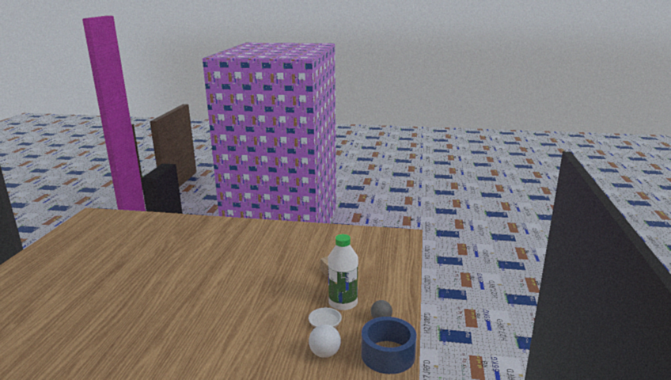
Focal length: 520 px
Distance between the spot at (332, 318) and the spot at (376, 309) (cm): 9.1cm
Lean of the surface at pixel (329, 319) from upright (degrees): 90 degrees
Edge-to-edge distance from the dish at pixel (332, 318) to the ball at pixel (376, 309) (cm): 5.8cm
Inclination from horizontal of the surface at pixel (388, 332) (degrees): 90 degrees
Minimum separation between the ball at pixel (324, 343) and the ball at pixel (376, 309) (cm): 9.7cm
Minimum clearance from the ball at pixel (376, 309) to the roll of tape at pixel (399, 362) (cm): 3.3cm
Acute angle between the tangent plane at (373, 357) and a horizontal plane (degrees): 90 degrees
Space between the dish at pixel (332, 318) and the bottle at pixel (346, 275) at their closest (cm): 1.7cm
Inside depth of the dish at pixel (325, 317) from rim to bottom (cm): 0.9cm
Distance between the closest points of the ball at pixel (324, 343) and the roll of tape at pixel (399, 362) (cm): 3.7cm
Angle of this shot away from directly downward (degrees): 68 degrees
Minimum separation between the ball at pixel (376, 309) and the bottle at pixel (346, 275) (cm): 4.7cm
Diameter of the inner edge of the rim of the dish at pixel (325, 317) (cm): 6.0cm
